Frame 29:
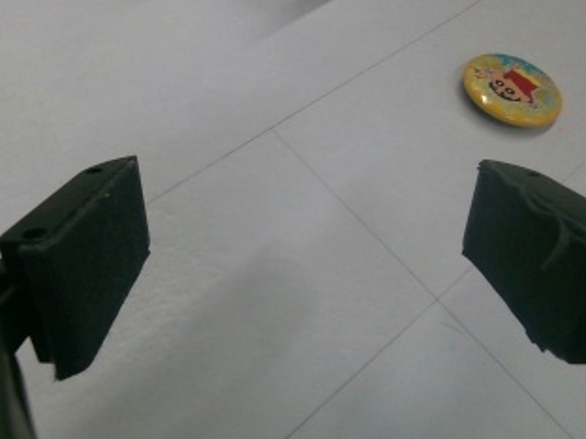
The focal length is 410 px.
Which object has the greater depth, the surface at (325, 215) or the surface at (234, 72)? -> In this photo, of the surface at (325, 215) and the surface at (234, 72), the more distant one is the surface at (234, 72).
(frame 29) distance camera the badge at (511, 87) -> Measured from the camera, the badge at (511, 87) is 7.0 inches away.
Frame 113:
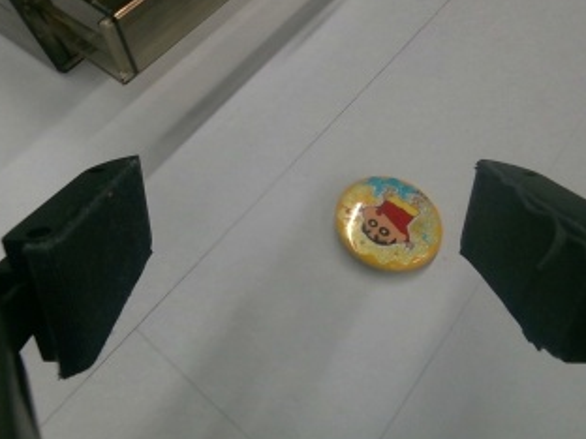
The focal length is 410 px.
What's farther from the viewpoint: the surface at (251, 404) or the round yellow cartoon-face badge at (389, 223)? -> Of the surface at (251, 404) and the round yellow cartoon-face badge at (389, 223), the more distant from the viewpoint is the round yellow cartoon-face badge at (389, 223).
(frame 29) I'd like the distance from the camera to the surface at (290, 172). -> In camera coordinates, the surface at (290, 172) has a depth of 6.4 inches.
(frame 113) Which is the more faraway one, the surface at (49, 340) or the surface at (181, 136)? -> Comparing how far the surface at (49, 340) and the surface at (181, 136) are from the camera, the farther is the surface at (181, 136).
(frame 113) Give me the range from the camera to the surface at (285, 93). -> The surface at (285, 93) appears at a camera distance of 8.0 inches.
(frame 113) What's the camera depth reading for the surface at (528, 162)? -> Looking through the camera, the surface at (528, 162) is about 7.4 inches away.
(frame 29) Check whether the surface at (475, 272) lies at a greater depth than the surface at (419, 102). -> No.
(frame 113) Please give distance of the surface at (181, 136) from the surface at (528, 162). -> Between the surface at (181, 136) and the surface at (528, 162), the distance is 6.3 inches.
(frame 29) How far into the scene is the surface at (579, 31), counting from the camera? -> By my estimate, the surface at (579, 31) is 8.2 inches from the camera.
